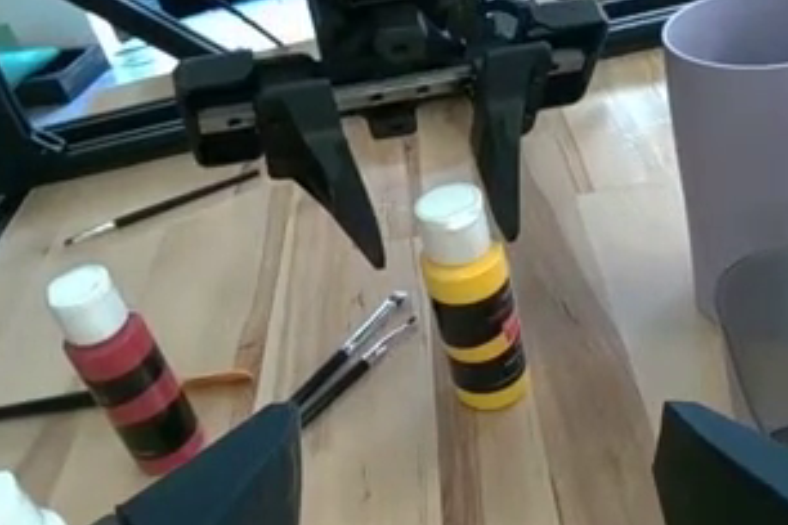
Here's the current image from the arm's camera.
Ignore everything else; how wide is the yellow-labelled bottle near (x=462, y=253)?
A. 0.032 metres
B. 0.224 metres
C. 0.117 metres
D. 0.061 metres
A
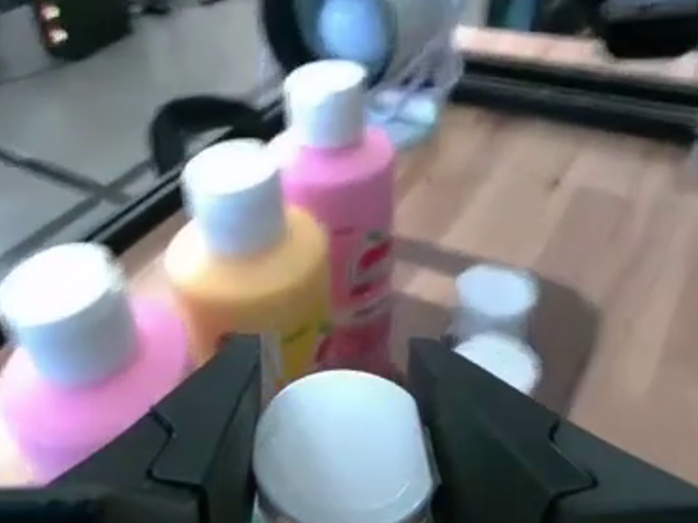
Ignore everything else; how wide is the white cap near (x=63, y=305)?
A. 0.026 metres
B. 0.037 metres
A
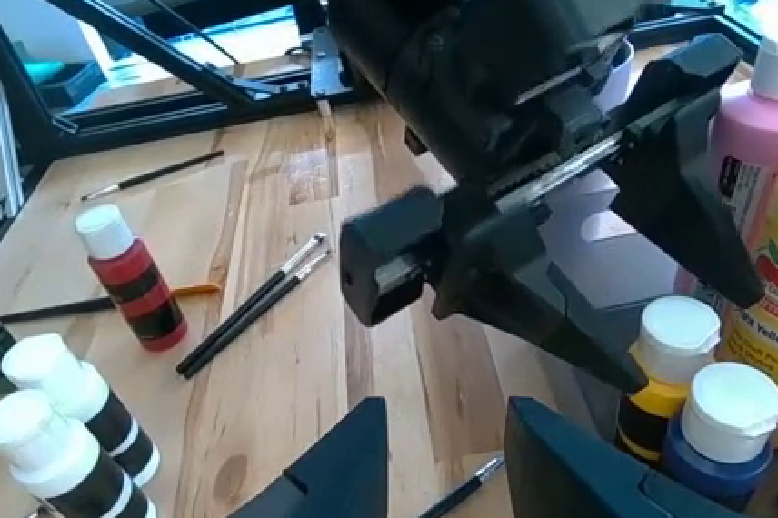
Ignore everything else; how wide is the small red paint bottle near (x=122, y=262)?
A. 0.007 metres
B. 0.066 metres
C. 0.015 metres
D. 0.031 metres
D
